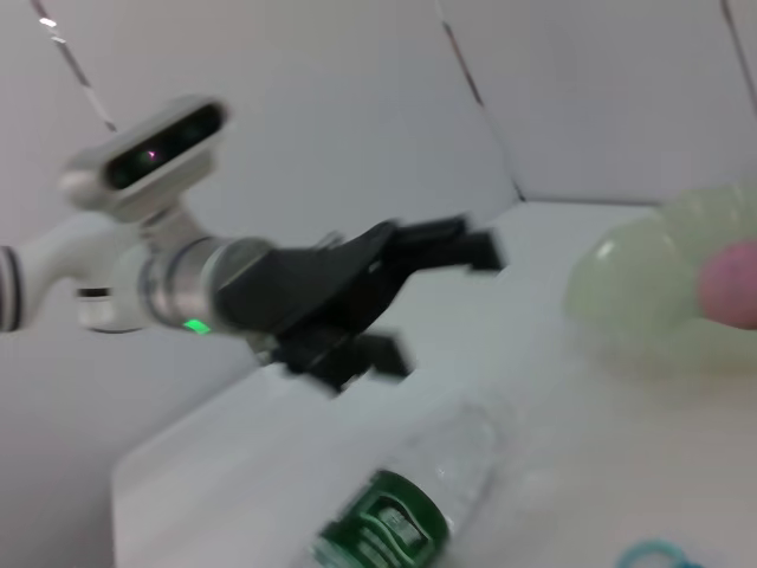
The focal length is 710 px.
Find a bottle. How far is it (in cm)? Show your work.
Position in the image: (419, 499)
Edge pixels: (375, 474), (448, 541)
Size in pixels = √((448 - 375)² + (541 - 474)²) = 99 px
Actual size ≈ 5.5 cm
Distance = focal length × actual size / size in pixels = 710 × 5.5 / 99 = 39.4 cm
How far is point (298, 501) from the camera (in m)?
0.544
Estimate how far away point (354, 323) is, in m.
0.369
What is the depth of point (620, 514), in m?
0.382
